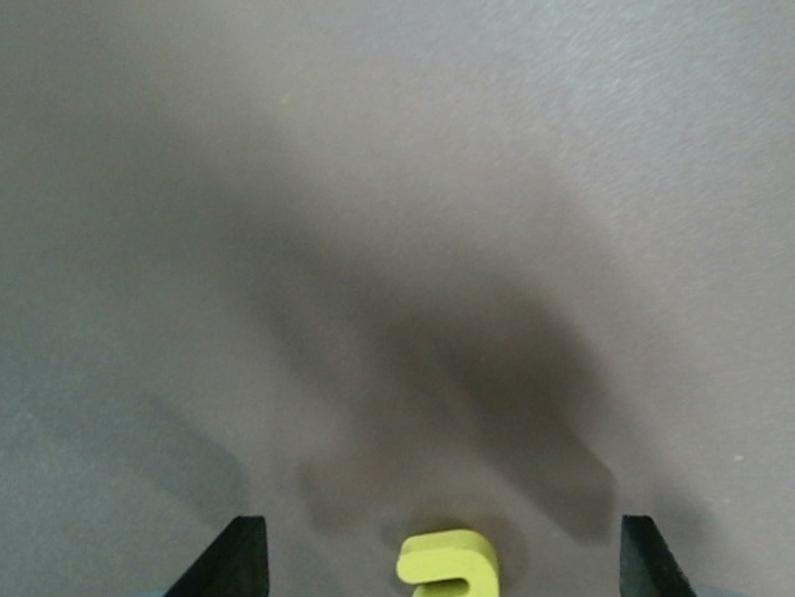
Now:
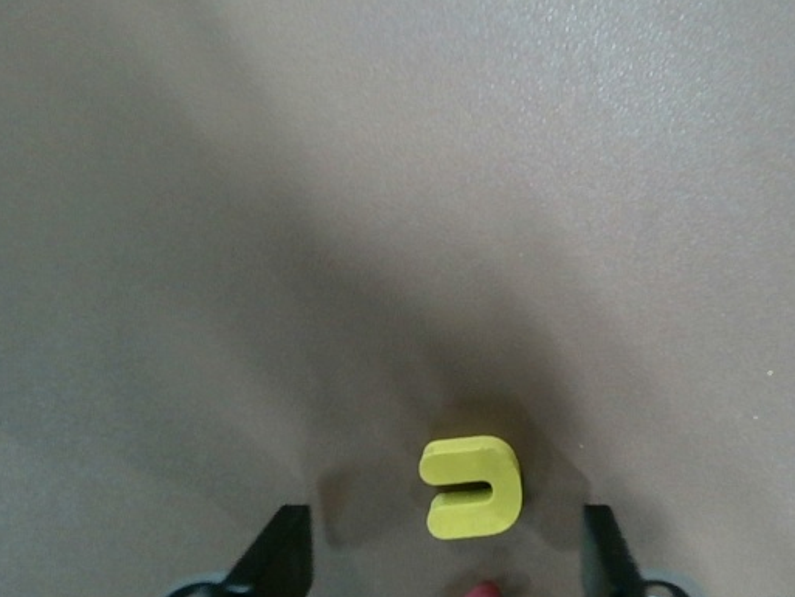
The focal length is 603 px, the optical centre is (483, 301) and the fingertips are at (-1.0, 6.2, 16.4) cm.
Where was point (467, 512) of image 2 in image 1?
out of view
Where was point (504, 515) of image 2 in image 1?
out of view
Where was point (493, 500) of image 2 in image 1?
[471, 594]
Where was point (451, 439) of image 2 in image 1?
[428, 534]
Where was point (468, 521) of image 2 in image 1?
out of view
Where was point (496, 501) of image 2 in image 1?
[474, 596]
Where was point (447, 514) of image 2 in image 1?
out of view
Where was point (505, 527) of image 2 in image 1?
out of view
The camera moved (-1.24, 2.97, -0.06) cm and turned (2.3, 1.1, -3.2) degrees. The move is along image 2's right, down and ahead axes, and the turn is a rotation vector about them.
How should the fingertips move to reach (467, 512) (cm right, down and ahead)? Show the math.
In image 1: out of view, so can't triangulate
Estimated depth ≈ 14.5 cm
Right of the camera = (x - centre x) · depth / focal length = (467 - 483) · 14.5 / 603 = -0.4 cm
Down from the camera = (y - centre y) · depth / focal length = (512 - 301) · 14.5 / 603 = 5.1 cm
From the fingertips = (right, down, depth) - fingertips = (-0.4, 5.1, 14.5) - (-1.0, 6.2, 16.4) = (0.6, -1.1, -1.9) cm
Is that point where the fingertips would close? maybe
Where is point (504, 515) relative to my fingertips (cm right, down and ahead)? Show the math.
In image 1: out of view, so can't triangulate
Estimated depth ≈ 14.5 cm
Right of the camera = (x - centre x) · depth / focal length = (504 - 483) · 14.5 / 603 = 0.5 cm
Down from the camera = (y - centre y) · depth / focal length = (515 - 301) · 14.5 / 603 = 5.1 cm
From the fingertips = (right, down, depth) - fingertips = (0.5, 5.1, 14.5) - (-1.0, 6.2, 16.4) = (1.5, -1.1, -1.9) cm
Is that point where the fingertips would close? maybe
